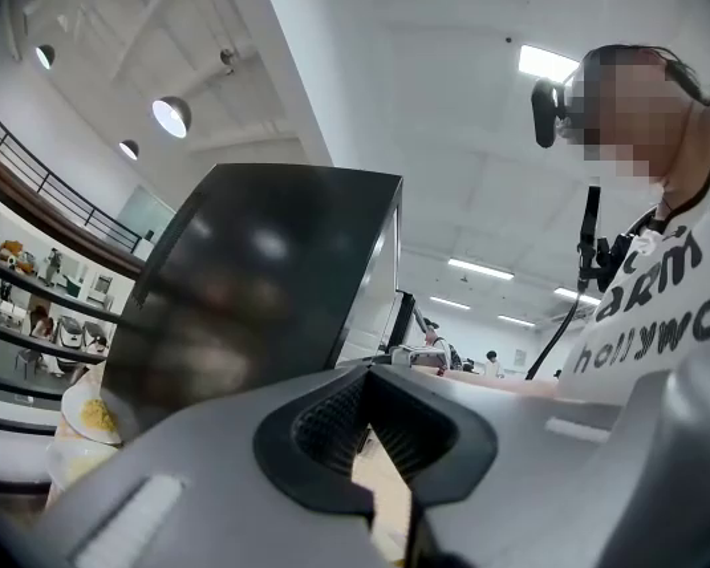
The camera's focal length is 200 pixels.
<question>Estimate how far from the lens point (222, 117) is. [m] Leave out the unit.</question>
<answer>2.48</answer>
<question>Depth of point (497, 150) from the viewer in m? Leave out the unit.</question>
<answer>1.86</answer>
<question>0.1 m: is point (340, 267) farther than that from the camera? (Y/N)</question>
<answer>Y</answer>
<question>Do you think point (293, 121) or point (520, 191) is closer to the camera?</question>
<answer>point (293, 121)</answer>
